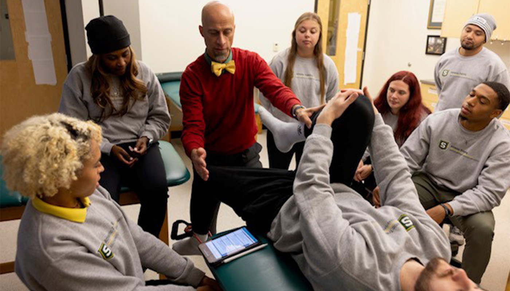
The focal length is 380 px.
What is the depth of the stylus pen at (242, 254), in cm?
121.1
